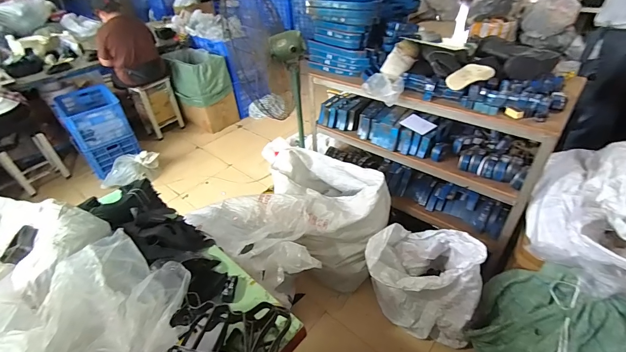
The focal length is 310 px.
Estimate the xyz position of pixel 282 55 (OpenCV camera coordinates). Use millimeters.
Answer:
(-170, -668, 1751)

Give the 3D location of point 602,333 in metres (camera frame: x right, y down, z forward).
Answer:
(0.886, 0.481, 0.964)

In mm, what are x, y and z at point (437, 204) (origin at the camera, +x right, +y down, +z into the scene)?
(623, 143, 1573)

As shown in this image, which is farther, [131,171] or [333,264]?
[131,171]

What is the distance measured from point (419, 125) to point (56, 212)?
135.1cm

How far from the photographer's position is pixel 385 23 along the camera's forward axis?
149.5 centimetres

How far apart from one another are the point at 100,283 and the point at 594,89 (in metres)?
2.23

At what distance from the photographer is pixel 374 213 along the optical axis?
4.961 ft

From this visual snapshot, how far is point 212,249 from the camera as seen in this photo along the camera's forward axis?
1068 mm

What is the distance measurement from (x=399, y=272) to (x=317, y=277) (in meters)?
0.47

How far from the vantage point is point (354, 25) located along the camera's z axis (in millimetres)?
1423

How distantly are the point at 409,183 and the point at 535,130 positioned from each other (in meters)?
0.67

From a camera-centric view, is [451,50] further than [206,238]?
Yes

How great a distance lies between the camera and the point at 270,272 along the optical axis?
1197 mm

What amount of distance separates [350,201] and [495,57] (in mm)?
889

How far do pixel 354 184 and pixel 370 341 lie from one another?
811mm

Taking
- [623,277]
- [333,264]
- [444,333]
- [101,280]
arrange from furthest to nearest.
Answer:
[333,264] > [444,333] > [623,277] > [101,280]

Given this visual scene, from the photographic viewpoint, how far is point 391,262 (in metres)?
1.46

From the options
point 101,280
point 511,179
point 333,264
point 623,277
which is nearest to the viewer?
point 101,280

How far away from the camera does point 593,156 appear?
1.20m

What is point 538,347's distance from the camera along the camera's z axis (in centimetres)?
109.3

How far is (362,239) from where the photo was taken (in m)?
1.65

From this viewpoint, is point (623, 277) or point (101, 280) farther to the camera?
point (623, 277)
